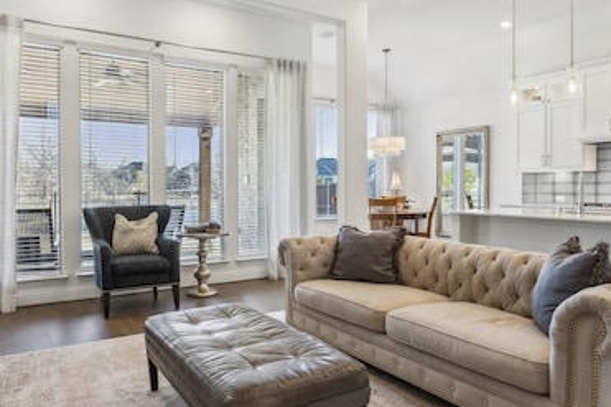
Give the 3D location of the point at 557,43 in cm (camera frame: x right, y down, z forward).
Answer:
(345, -218, 658)

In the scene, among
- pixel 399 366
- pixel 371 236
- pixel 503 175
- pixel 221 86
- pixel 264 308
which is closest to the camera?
pixel 399 366

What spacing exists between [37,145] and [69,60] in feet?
3.10

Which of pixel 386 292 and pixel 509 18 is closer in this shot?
pixel 386 292

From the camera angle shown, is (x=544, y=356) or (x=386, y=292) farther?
(x=386, y=292)

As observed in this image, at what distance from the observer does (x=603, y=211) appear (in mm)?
6134

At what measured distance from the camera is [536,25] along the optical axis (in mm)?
6649

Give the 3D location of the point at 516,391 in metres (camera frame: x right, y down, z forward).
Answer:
(0.93, 0.83, 2.14)

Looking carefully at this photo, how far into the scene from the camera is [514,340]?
2.23 m

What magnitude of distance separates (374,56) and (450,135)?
1.97 meters

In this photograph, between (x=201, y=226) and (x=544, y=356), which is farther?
(x=201, y=226)

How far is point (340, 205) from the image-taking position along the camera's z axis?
5.43 metres

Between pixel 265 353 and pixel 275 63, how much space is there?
476 cm

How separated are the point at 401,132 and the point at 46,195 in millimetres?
6690

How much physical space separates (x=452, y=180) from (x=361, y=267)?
18.8 ft

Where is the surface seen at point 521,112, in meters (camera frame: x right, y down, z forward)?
(3.21, -1.35, 7.17)

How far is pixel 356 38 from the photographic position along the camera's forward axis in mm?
5387

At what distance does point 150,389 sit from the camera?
9.43 feet

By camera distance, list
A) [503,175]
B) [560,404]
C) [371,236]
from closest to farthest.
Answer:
[560,404], [371,236], [503,175]

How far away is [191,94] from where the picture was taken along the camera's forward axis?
5.85m

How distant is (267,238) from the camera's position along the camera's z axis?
6.37m

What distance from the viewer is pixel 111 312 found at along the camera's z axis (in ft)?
15.3

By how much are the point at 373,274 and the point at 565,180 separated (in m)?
4.71
